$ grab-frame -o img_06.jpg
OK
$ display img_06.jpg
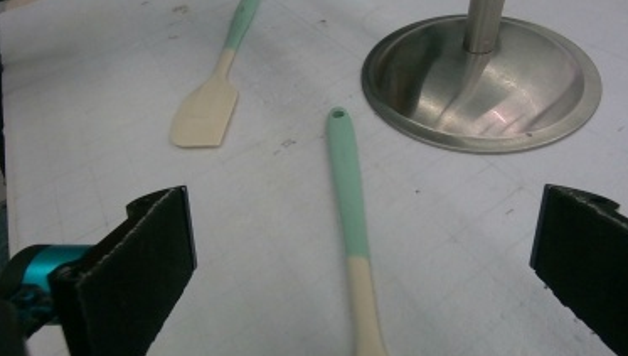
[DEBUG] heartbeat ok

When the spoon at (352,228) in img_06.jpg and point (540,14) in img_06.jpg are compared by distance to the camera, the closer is the spoon at (352,228) in img_06.jpg.
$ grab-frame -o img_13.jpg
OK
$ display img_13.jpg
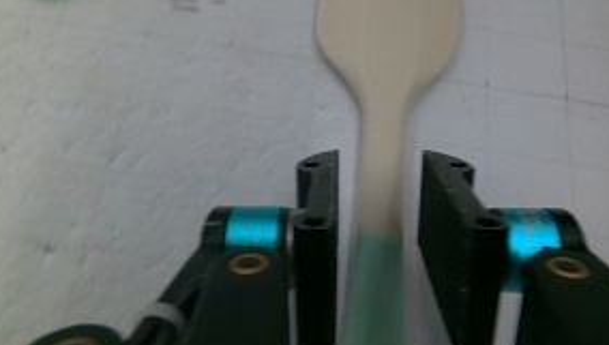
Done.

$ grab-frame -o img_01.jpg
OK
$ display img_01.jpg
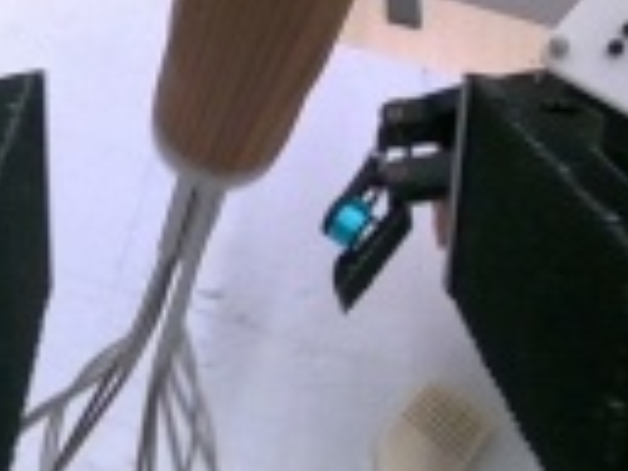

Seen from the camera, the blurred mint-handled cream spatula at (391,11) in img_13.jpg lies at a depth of 0.122 m.
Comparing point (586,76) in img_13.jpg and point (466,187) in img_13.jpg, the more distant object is point (586,76) in img_13.jpg.
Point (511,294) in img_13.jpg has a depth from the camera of 0.095 m.
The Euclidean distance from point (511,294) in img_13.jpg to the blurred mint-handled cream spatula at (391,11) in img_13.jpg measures 0.076 m.
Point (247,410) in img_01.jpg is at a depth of 0.426 m.
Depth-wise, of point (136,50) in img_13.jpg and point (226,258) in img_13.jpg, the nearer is point (226,258) in img_13.jpg.
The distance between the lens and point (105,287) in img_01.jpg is 0.440 m.
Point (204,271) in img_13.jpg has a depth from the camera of 0.071 m.
